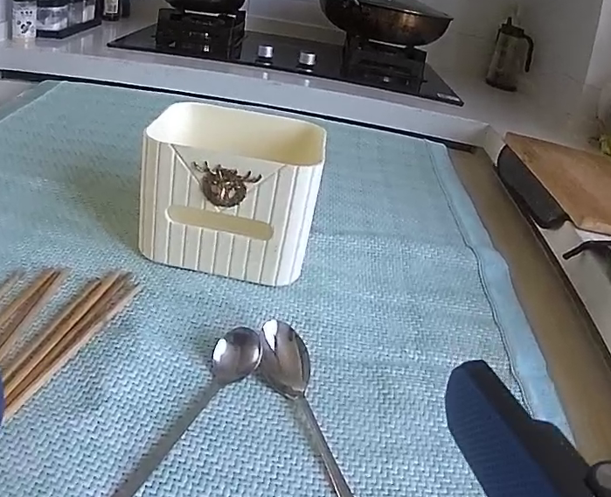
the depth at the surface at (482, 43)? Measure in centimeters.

It's about 140.8 centimeters away.

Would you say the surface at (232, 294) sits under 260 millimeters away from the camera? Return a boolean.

false

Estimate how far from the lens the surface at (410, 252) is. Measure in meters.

That's 0.595 meters.

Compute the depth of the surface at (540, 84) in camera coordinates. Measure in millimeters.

Around 1200 millimeters.

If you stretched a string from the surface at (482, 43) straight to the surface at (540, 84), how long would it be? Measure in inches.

I'd say 11.3 inches.

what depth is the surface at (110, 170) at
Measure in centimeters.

Looks like 65.3 centimeters.

